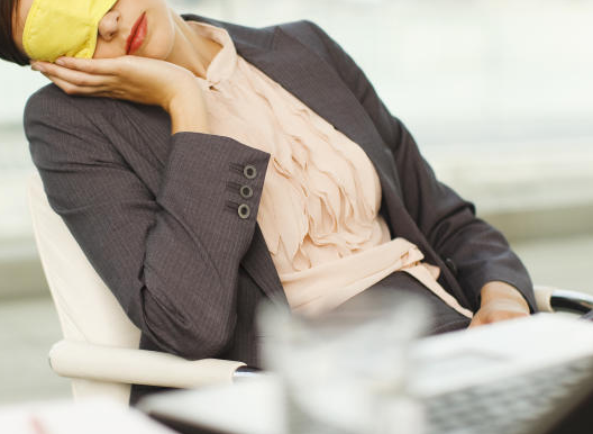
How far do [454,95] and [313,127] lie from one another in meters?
1.48

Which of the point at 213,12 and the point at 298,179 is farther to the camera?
the point at 213,12

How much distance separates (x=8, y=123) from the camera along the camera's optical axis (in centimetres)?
281

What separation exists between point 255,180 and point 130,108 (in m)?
0.29

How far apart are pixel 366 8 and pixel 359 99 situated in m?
1.02

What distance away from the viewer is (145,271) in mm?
1698

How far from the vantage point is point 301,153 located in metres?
2.05

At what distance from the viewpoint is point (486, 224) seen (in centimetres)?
228

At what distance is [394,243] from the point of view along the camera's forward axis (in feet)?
6.68

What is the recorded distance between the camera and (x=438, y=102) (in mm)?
3459

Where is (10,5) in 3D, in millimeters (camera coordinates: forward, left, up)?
(1861, 469, 348)

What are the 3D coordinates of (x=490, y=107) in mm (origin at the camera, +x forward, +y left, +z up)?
(3594, -603, 341)

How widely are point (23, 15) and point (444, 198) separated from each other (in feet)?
2.95

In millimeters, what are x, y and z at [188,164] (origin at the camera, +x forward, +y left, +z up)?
(1753, 167, 80)

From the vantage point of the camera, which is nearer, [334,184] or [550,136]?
[334,184]

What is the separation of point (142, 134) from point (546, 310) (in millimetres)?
778

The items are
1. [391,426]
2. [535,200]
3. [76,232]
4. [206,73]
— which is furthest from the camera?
[535,200]

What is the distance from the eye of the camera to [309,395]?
59 cm

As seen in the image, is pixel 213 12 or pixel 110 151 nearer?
pixel 110 151

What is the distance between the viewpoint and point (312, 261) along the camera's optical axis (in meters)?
1.98

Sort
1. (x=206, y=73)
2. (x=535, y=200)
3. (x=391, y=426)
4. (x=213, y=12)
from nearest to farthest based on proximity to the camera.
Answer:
(x=391, y=426) → (x=206, y=73) → (x=213, y=12) → (x=535, y=200)

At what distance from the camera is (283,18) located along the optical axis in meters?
3.08

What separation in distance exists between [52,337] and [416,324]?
8.01 ft
